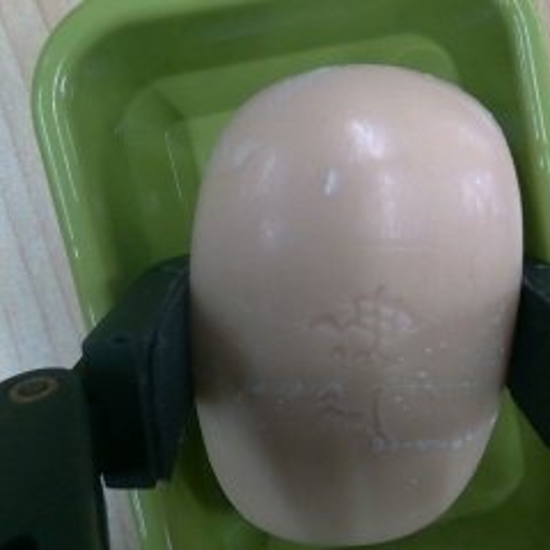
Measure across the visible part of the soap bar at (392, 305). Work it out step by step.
Actual span ≈ 5.4 cm
Endpoints: (191, 305), (514, 305)
Apparent span = 514 − 191 = 323 px
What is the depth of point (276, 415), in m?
0.08
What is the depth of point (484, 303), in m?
0.08
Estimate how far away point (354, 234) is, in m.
0.07
